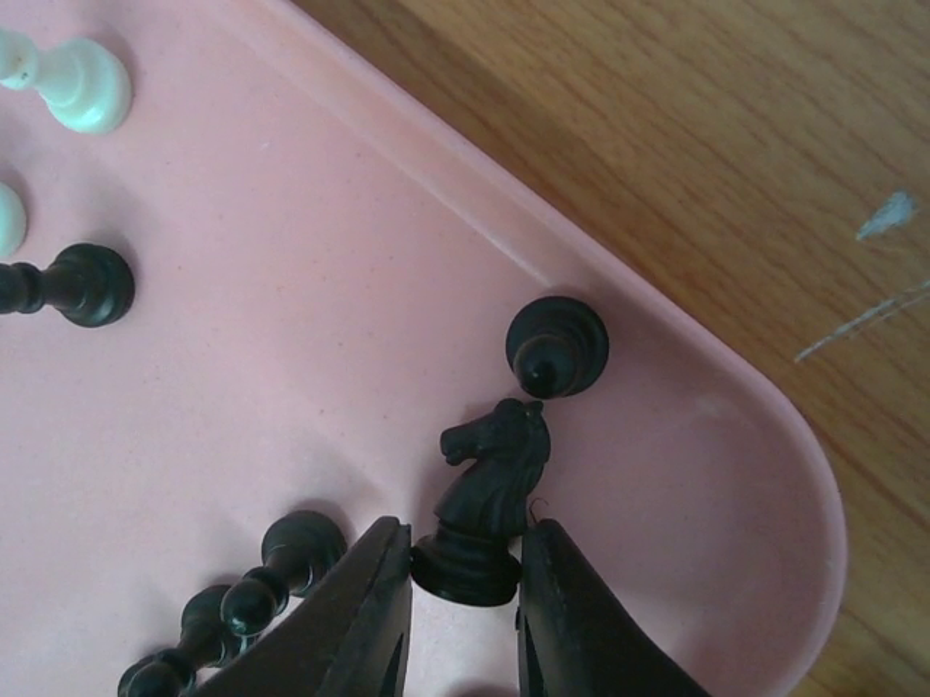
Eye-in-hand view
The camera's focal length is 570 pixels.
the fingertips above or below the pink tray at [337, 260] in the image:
below
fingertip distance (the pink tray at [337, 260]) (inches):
2.1
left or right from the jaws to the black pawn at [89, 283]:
left
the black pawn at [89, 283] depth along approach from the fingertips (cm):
2.4
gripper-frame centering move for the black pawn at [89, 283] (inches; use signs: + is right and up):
[-2.7, 1.5]
